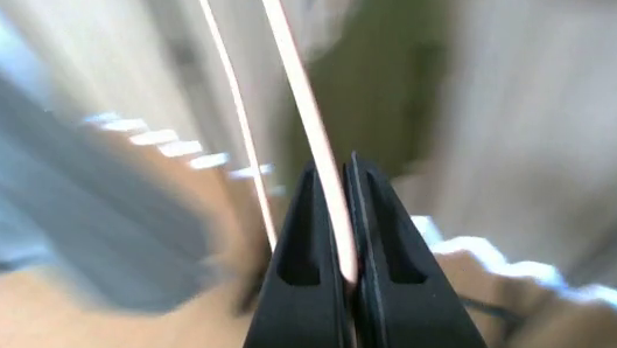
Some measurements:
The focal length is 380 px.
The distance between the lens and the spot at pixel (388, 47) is 65 cm.
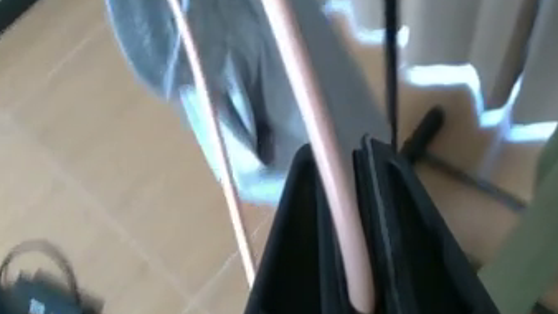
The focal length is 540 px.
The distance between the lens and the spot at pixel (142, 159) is 135 cm.
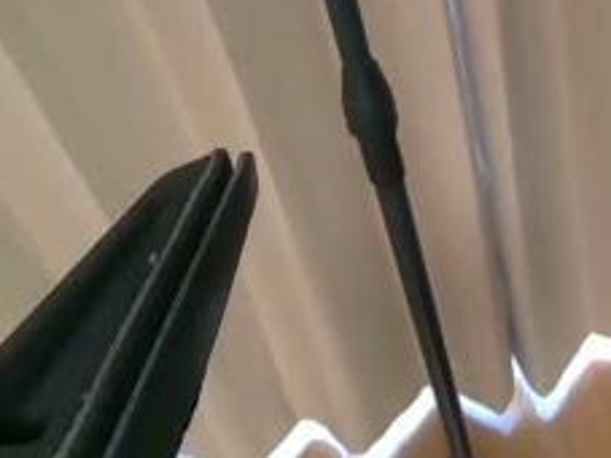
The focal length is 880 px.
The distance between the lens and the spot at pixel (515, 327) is 106 cm.
